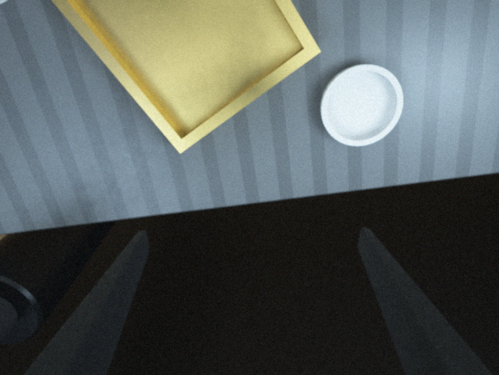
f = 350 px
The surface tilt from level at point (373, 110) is 0 deg.
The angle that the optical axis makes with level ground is 65 deg.
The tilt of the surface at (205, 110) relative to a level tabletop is 0 deg.
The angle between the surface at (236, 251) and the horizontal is 90 deg.
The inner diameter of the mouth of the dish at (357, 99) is 0.05 metres.
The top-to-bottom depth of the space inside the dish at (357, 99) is 0.01 metres.
